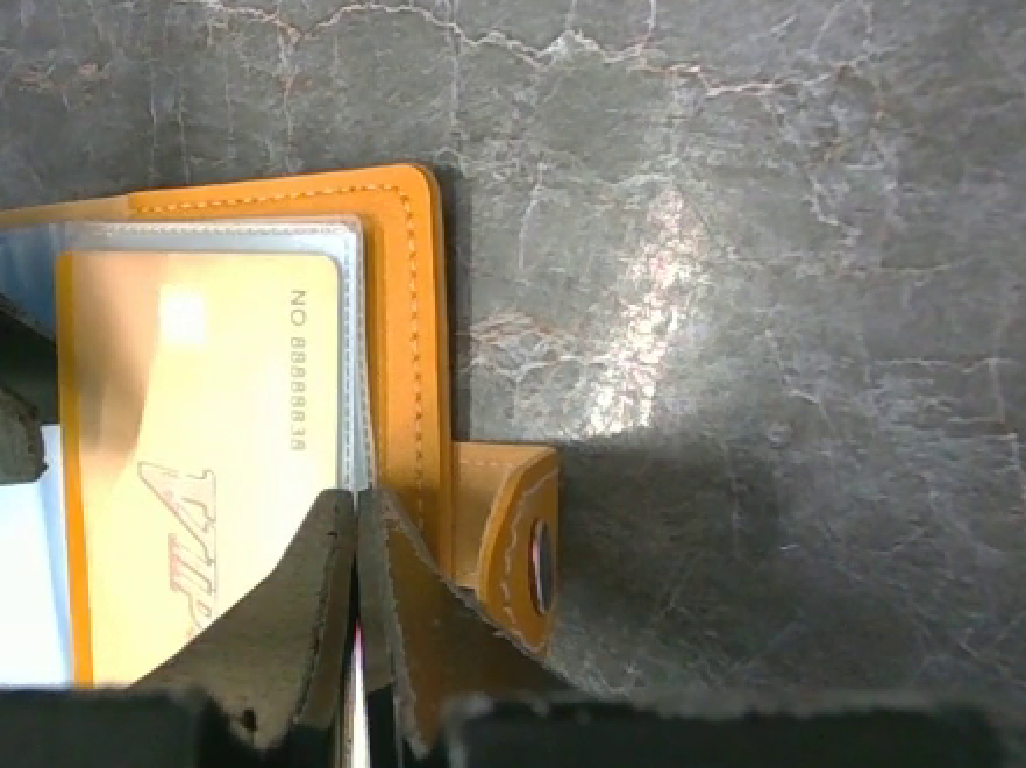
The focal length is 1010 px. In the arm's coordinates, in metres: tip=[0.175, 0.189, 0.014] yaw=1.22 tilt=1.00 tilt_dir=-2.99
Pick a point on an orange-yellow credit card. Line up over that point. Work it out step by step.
Orange-yellow credit card: pixel (196, 331)
Spot straight below the gripper: (394, 502)
Gap right in the picture ≈ -0.028 m
Gap up in the picture ≈ 0.027 m
Picture right, in the arm's axes = (cos(yaw), sin(yaw)) = (cos(1.22), sin(1.22)) = (0.344, 0.939)
Picture up, in the arm's axes = (-sin(yaw), cos(yaw)) = (-0.939, 0.344)
Move = gap right × picture right + gap up × picture up = -0.028 × (0.344, 0.939) + 0.027 × (-0.939, 0.344) = (-0.035, -0.017) m
New position = tip + move = (0.175, 0.189) + (-0.035, -0.017) = (0.140, 0.172) m
Distance to move = √((-0.035)² + (-0.017)²) = 0.039 m
Already lined up (within 0.02 m)? 0.039 ≥ 0.02, so no
